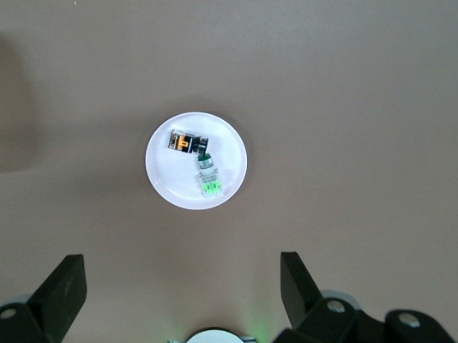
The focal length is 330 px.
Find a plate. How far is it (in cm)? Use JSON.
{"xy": [172, 169], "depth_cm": 61.9}
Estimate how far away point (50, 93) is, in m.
0.599
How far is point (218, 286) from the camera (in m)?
0.679
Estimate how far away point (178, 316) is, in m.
0.699
